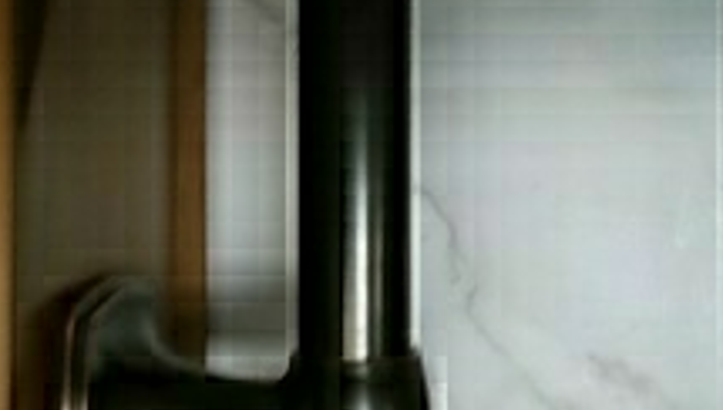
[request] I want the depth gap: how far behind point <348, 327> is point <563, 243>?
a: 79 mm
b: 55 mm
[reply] a
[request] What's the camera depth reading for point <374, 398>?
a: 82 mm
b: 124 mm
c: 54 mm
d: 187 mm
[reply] d
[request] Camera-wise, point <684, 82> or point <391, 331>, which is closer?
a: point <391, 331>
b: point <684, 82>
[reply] a
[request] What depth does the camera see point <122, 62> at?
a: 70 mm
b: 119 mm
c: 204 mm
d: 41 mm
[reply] c
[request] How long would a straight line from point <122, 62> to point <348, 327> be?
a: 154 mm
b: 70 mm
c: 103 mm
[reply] b
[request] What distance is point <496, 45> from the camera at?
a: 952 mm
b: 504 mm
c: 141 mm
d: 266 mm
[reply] d
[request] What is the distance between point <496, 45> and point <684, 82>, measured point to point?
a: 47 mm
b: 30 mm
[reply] a
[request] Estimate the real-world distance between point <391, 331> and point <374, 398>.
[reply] 12 mm.
